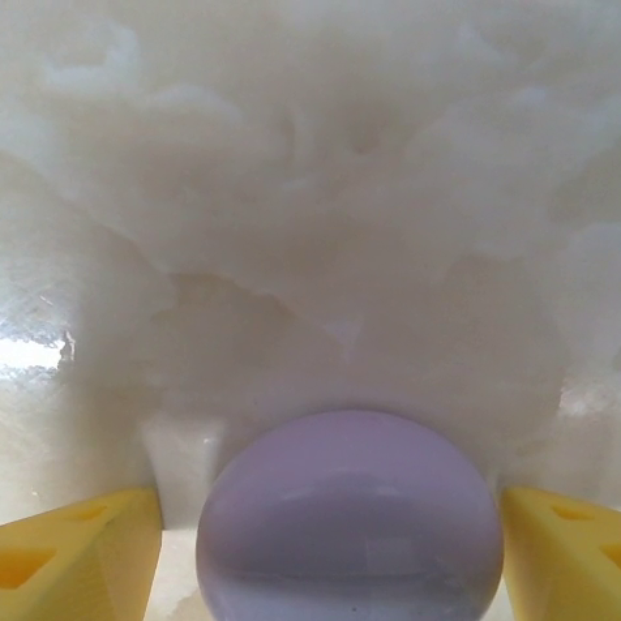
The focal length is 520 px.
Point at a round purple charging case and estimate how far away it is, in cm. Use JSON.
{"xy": [350, 522], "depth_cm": 7.3}
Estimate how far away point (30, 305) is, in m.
0.077
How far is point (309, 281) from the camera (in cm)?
7.7
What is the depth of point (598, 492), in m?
0.096
